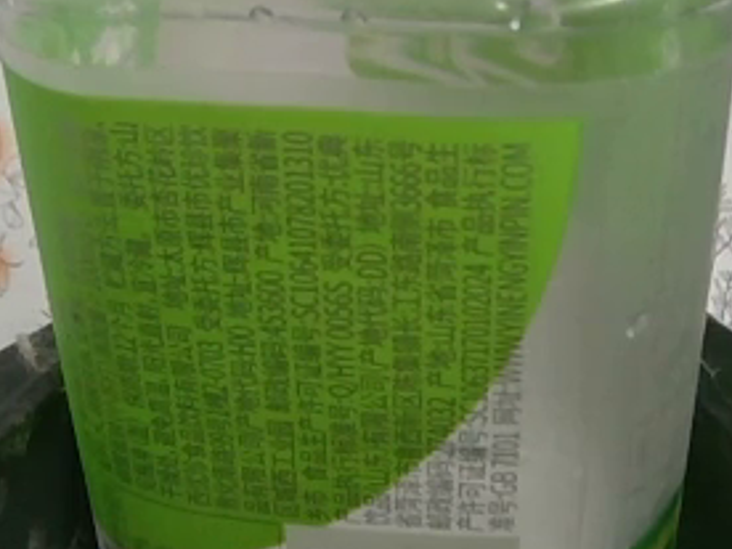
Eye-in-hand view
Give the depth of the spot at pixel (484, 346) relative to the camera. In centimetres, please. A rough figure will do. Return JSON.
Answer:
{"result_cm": 7}
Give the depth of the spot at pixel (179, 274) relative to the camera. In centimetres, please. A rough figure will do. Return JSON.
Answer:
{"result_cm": 7}
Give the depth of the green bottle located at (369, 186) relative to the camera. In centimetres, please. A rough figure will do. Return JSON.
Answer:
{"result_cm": 6}
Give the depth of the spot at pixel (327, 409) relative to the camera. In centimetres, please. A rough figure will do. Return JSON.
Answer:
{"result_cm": 7}
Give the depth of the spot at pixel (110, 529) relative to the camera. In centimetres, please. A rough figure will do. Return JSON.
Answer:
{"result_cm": 9}
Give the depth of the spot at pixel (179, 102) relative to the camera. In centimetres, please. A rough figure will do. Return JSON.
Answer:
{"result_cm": 6}
